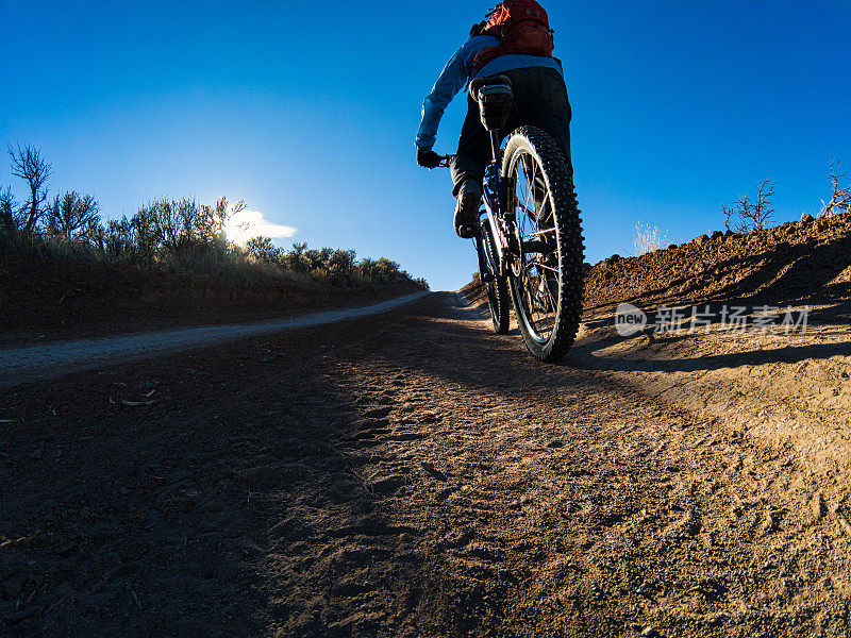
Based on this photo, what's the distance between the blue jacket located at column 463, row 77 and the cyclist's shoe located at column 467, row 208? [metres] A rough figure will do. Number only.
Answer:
0.46
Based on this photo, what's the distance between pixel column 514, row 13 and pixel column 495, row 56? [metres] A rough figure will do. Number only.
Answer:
0.13
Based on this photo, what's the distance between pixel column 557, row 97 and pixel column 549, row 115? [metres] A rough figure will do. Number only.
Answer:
0.06
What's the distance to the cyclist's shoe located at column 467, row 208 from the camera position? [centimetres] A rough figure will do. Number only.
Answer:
168
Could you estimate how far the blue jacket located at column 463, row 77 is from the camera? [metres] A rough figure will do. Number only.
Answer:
1.59
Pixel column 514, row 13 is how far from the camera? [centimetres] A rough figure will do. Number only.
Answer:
142
